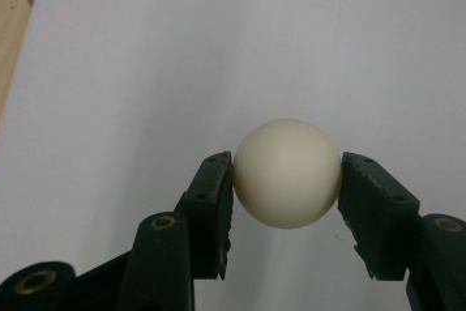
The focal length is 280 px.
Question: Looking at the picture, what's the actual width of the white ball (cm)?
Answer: roughly 3.4 cm

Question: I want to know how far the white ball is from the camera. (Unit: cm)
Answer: roughly 8.5 cm

